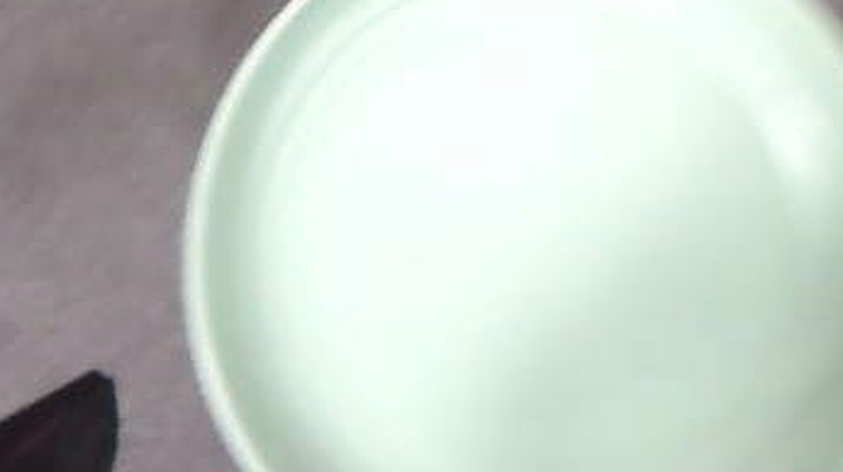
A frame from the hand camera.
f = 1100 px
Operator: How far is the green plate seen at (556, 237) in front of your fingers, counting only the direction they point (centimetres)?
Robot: 19 centimetres
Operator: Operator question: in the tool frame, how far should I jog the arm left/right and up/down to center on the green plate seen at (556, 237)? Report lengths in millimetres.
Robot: Right: 16 millimetres, down: 73 millimetres
